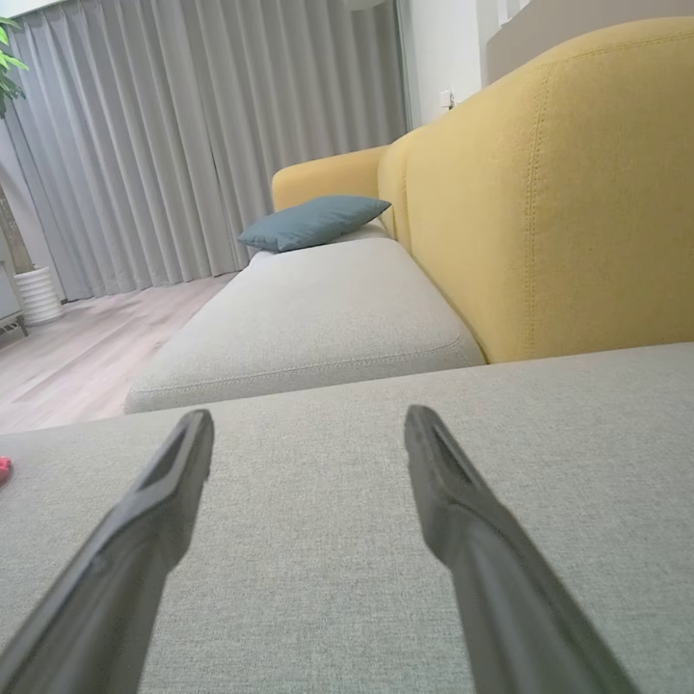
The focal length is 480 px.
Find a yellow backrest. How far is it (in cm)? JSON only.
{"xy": [599, 176], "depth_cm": 49.8}
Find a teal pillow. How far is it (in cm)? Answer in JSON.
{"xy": [307, 225], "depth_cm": 171.3}
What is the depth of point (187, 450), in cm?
9.5
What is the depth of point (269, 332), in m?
0.773
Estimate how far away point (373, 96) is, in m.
3.327
